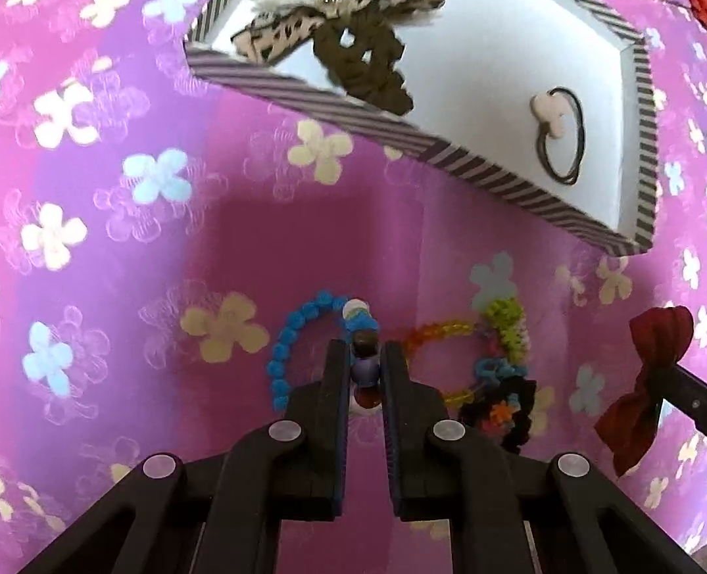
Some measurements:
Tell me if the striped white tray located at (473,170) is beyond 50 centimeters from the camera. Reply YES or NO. NO.
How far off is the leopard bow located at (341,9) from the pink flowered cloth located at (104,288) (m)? About 0.213 meters.
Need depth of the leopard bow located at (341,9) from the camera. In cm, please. About 20.5 centimeters.
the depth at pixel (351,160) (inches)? About 8.8 inches.
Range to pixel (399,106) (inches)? About 8.5 inches.
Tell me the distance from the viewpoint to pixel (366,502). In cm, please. About 21.6 centimeters.
